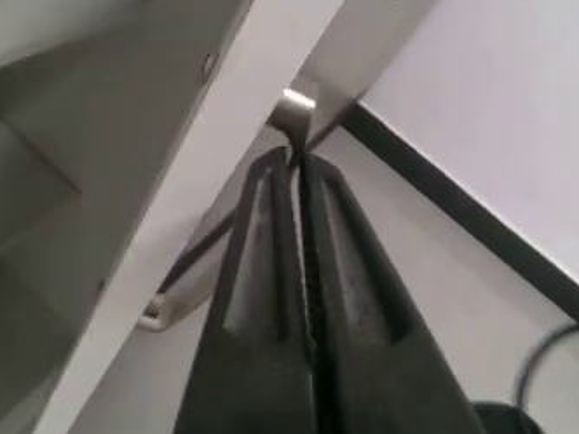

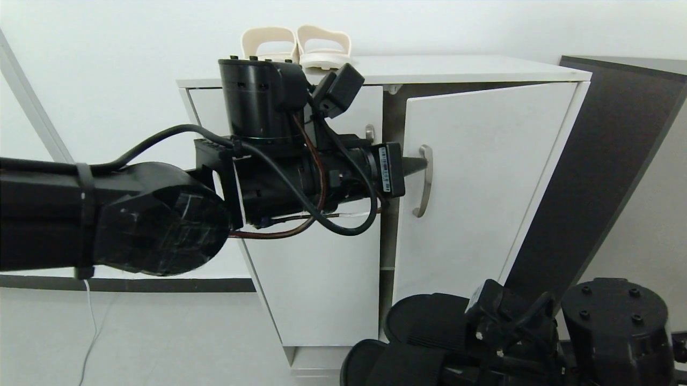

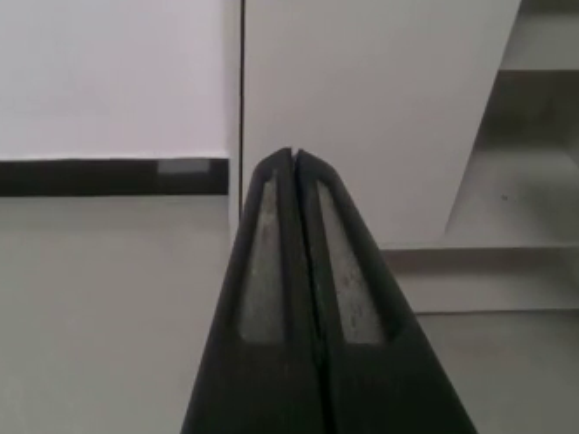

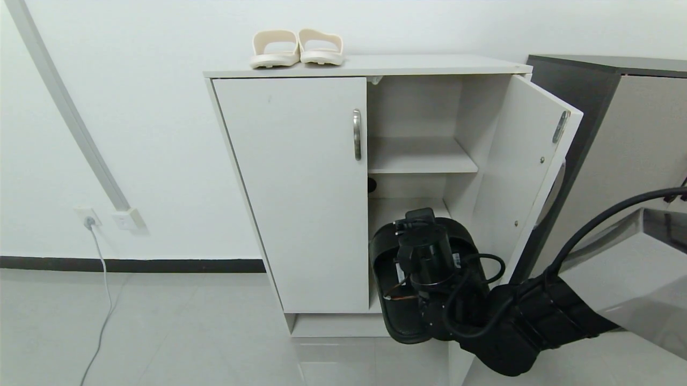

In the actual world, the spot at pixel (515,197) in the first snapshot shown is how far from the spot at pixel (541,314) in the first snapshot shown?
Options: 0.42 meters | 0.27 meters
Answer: 0.27 meters
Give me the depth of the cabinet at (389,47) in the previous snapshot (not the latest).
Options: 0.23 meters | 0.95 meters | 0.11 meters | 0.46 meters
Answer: 0.46 meters
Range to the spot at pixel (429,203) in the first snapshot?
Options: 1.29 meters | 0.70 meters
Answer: 1.29 meters
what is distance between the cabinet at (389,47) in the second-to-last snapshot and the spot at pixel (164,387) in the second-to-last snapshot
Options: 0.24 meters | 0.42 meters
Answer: 0.42 meters
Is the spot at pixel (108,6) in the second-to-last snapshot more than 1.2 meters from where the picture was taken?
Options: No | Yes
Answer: No
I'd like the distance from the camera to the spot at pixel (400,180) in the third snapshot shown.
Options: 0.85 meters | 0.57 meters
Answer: 0.57 meters
